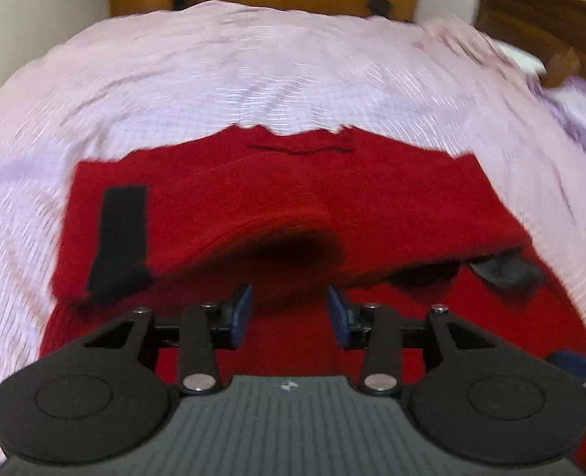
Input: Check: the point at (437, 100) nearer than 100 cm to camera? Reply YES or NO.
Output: YES
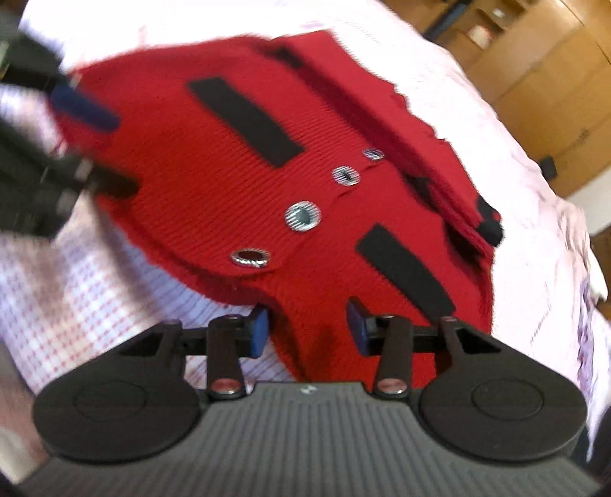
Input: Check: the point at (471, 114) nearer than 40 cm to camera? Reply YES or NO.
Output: NO
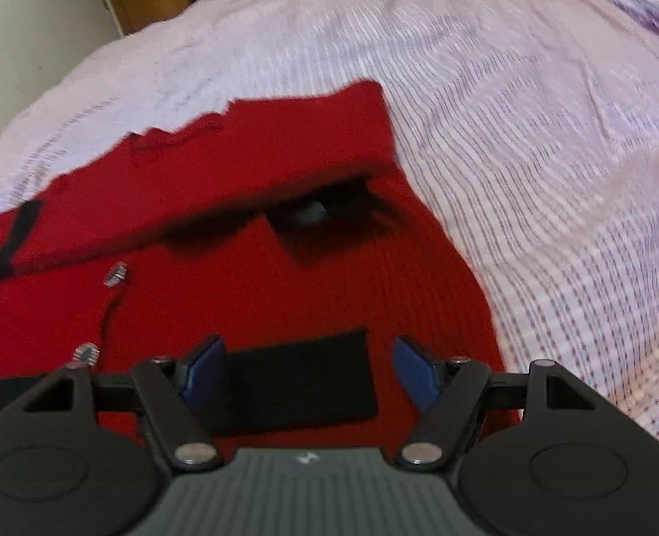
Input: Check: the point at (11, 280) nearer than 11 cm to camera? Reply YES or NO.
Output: NO
